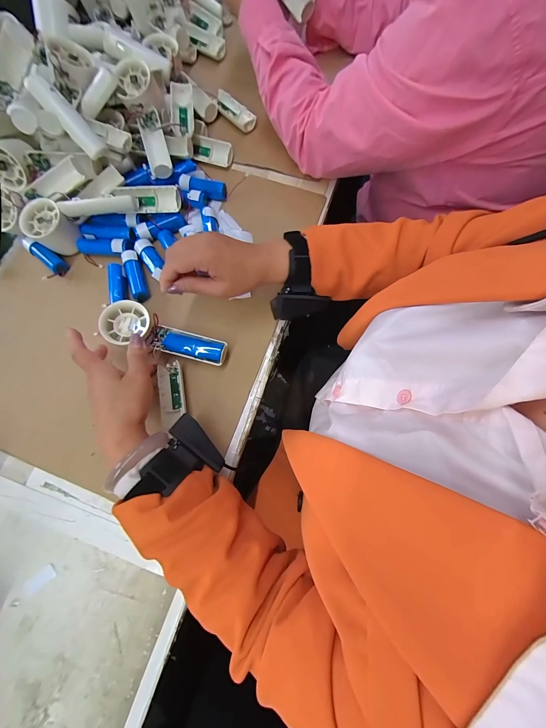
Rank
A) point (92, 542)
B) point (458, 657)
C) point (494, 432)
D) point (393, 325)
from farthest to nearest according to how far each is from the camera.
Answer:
point (92, 542)
point (393, 325)
point (494, 432)
point (458, 657)

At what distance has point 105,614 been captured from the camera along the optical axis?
313 mm

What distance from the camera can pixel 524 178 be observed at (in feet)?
1.043

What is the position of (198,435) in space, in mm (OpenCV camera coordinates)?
(-82, 79, 309)

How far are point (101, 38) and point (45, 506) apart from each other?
68.0cm

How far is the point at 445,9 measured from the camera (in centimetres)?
22.4

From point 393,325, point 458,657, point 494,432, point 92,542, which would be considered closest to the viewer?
point 458,657

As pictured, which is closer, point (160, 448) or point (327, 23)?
point (160, 448)

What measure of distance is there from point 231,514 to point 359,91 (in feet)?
1.467

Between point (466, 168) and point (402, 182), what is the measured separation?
111 mm

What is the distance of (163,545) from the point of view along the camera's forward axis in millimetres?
235

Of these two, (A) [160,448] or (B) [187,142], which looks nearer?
(A) [160,448]

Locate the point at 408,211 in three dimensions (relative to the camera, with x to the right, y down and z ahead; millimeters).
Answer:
(213, -240, 440)

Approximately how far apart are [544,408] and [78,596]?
46.4 cm

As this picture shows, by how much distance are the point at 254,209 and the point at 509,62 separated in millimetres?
309

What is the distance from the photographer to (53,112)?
34.6 cm

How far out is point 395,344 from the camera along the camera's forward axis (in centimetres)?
21.9

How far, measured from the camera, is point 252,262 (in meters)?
0.315

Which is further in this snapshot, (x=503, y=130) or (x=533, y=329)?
(x=503, y=130)

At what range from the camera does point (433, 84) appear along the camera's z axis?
255 mm

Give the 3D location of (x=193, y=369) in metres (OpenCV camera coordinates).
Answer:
(-0.107, 0.007, 0.377)

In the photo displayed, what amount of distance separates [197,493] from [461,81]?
0.438m

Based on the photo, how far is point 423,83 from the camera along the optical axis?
0.258 m
